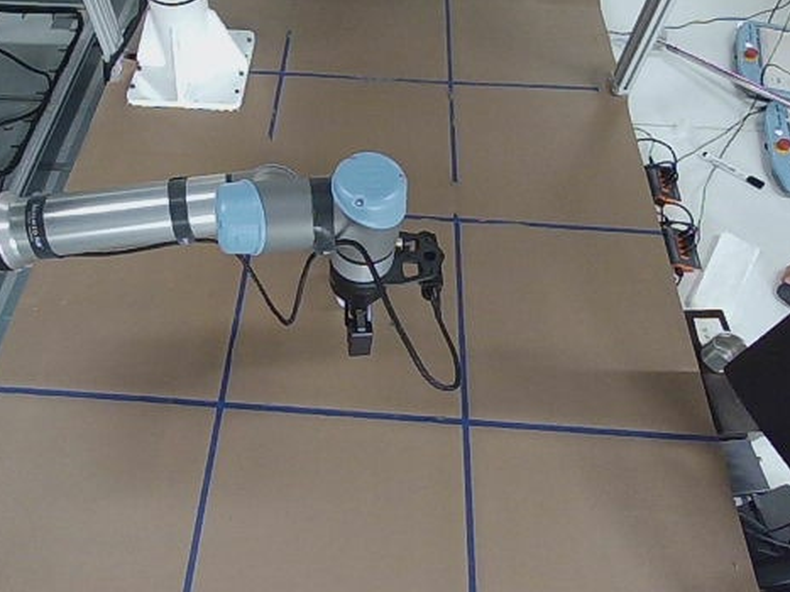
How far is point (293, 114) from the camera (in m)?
1.41
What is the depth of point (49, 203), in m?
0.73
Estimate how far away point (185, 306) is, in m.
1.12
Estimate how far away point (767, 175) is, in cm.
143.7
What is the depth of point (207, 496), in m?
0.94
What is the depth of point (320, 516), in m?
0.93
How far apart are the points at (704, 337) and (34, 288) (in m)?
1.22
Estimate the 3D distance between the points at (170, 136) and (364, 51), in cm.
51.7
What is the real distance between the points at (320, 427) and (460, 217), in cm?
50.2
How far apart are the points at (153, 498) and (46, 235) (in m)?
0.46
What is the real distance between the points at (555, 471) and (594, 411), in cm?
12.5
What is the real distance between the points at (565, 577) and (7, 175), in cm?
213.4
